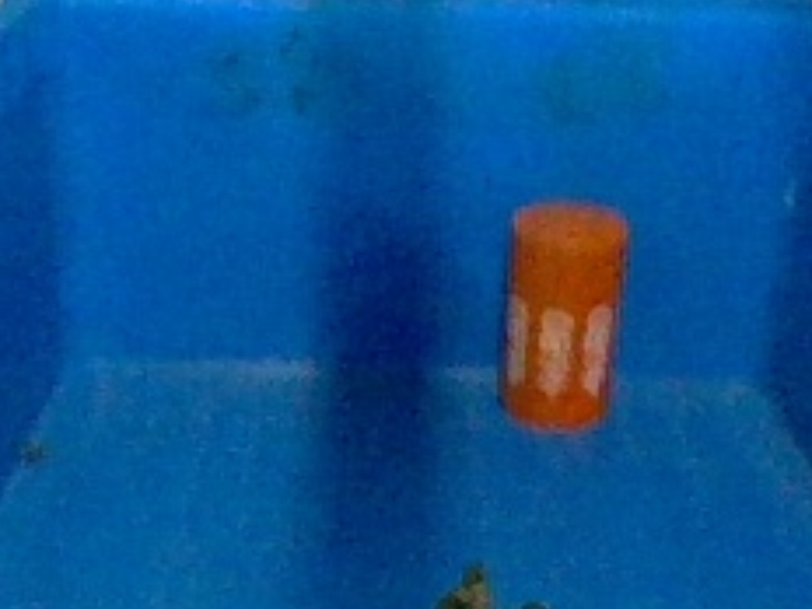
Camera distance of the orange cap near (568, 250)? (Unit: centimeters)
52.2 centimeters
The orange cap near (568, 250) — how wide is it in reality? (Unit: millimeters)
41 millimeters
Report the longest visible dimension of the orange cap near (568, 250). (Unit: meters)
0.088 meters
